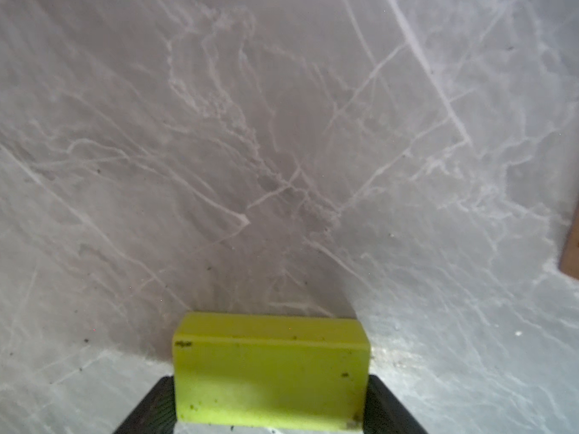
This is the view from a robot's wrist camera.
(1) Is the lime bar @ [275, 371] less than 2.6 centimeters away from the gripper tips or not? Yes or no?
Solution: Yes
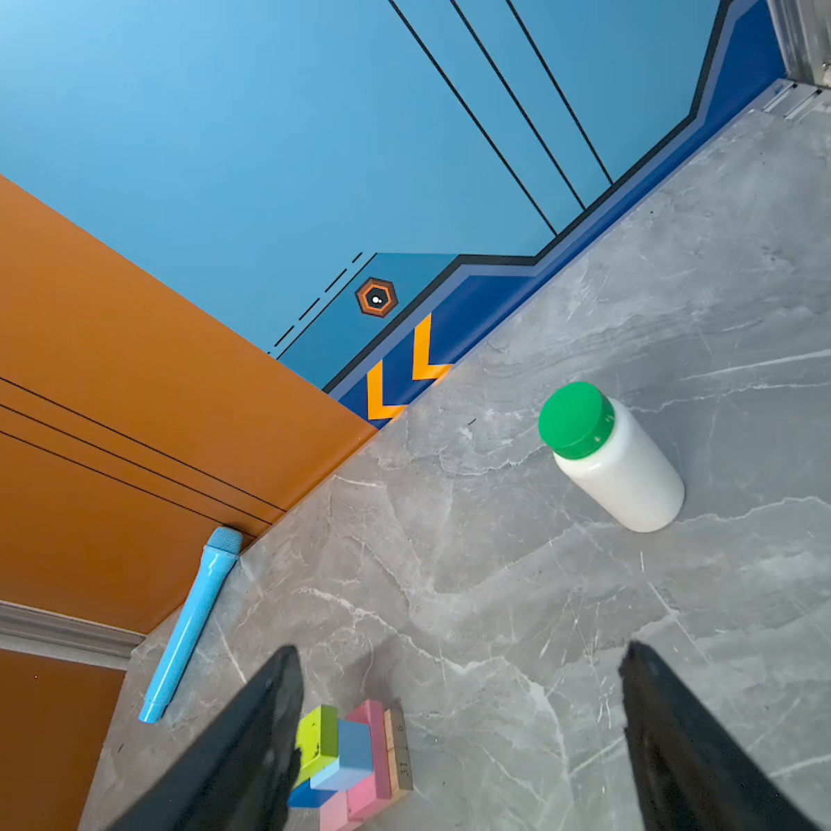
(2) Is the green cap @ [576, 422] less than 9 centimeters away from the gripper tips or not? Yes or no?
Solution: No
